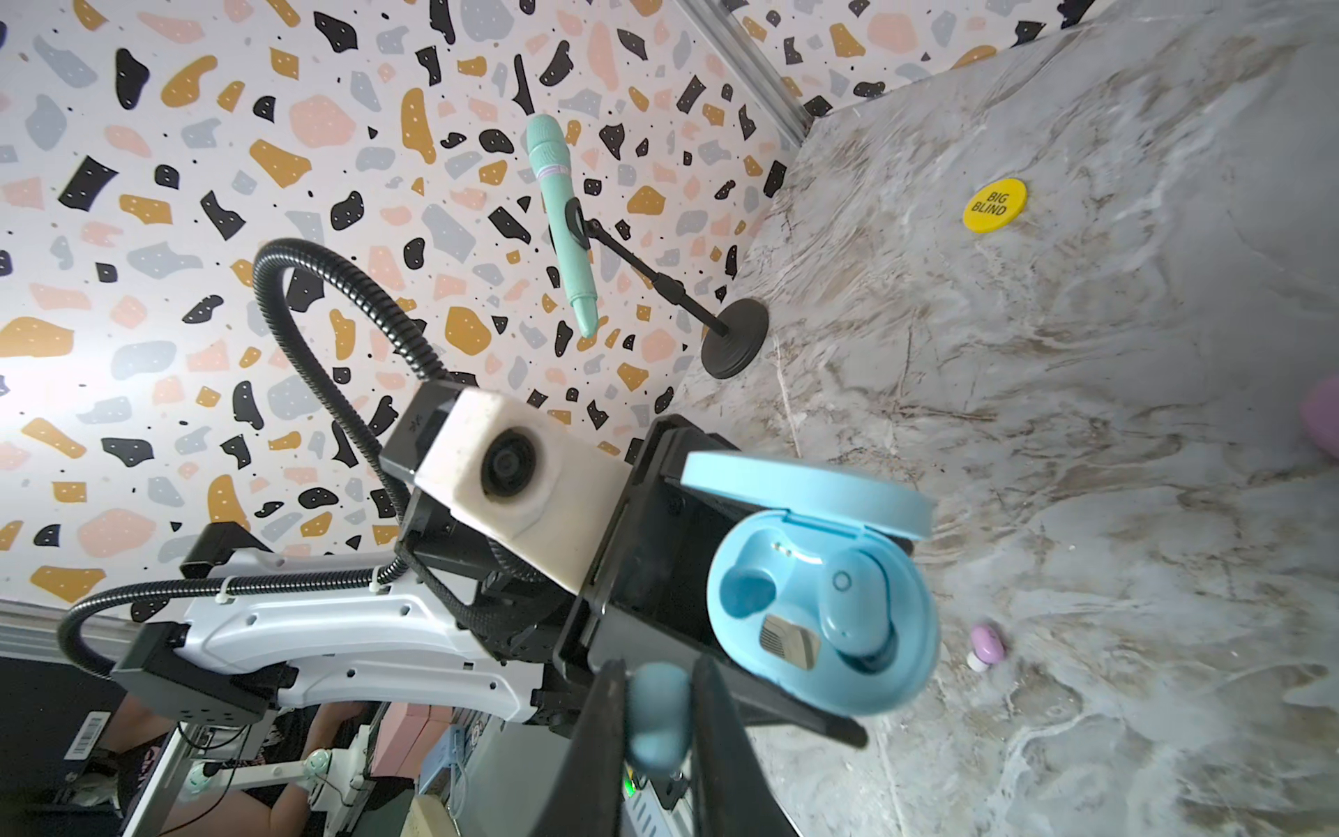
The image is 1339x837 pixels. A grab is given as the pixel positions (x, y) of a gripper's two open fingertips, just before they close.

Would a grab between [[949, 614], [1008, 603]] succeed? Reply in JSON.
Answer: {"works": false, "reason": "misses"}

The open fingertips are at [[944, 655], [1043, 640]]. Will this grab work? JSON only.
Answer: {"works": true}

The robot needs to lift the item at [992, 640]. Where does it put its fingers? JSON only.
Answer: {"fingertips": [[962, 652], [1020, 641]]}

